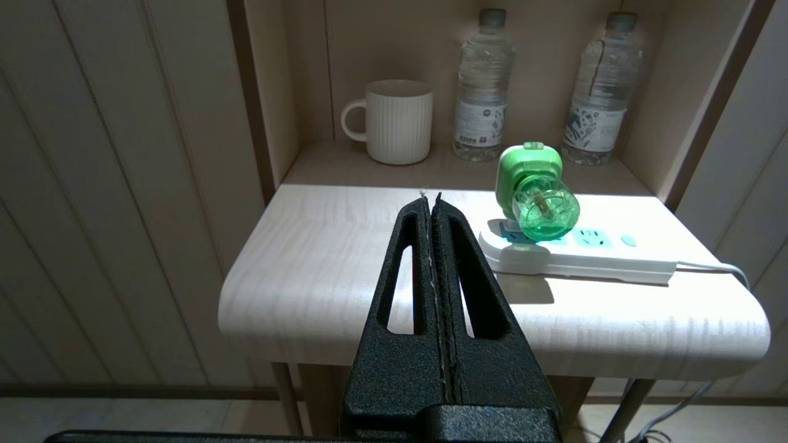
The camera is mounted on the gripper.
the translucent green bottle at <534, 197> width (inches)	2
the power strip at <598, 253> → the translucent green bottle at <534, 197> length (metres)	0.09
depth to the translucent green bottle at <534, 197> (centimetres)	30
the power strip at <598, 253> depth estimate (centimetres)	34
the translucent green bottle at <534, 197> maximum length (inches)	3
